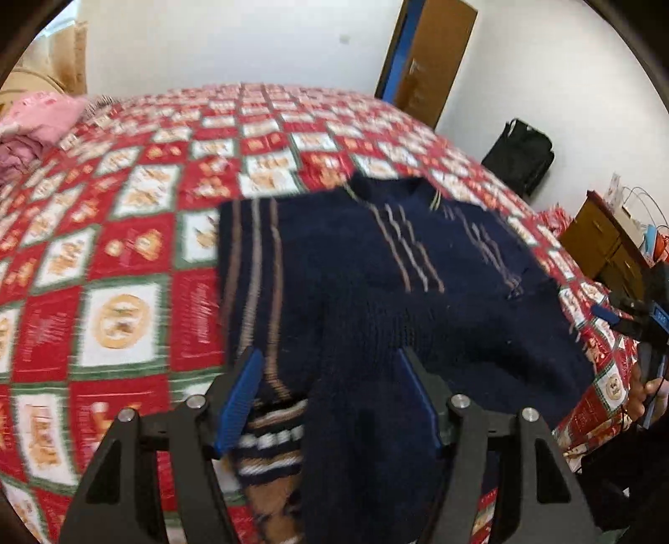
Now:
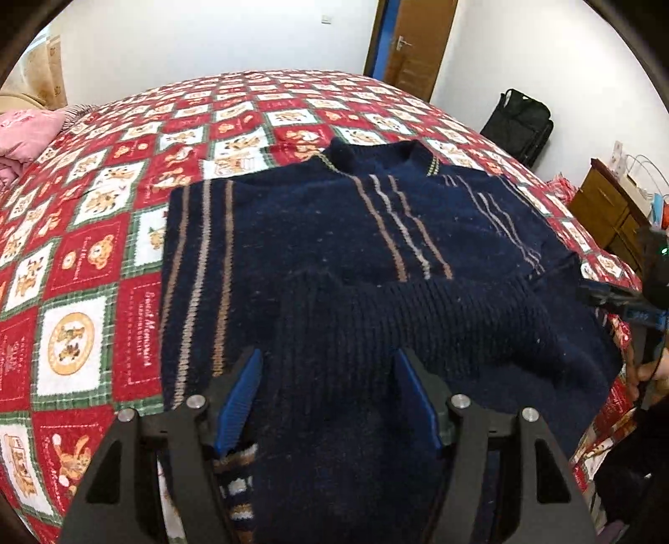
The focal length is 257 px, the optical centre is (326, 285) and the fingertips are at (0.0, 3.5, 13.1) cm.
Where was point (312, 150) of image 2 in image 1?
[335, 177]
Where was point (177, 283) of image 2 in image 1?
[235, 279]
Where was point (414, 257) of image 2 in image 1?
[416, 274]
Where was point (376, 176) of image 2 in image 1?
[390, 206]
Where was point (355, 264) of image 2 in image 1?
[371, 276]
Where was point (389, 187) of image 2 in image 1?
[400, 216]
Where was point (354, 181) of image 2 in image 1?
[372, 211]
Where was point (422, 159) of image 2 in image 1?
[426, 195]
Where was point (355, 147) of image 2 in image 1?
[372, 180]
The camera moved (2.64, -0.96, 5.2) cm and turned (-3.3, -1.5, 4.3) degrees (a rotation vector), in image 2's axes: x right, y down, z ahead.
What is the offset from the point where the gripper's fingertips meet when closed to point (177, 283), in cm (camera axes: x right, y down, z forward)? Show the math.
Match in image 1: (235, 279)
Lens distortion: too large to triangulate
Depth ≈ 13.7 cm
Right of the camera ≈ -9.1 cm
Down from the camera ≈ -0.1 cm
From the fingertips = (right, down, depth) − fingertips = (-9.1, -0.1, 13.7) − (0.0, 3.5, 13.1) = (-9.1, -3.6, 0.6) cm
Between the fingers? no
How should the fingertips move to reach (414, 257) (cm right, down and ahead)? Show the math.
Match in image 1: (416, 274)
Lens distortion: small
Corrected for the turn = (416, 274) rotated by (3.3, 1.5, -4.3) degrees = (422, 252)
Shift in x = 422 − 414 = 8 px, too small to triangulate
Depth ≈ 16.4 cm
Right of the camera ≈ 5.8 cm
Down from the camera ≈ -1.9 cm
From the fingertips = (right, down, depth) − fingertips = (5.8, -1.9, 16.4) − (0.0, 3.5, 13.1) = (5.8, -5.4, 3.3) cm
Between the fingers? no
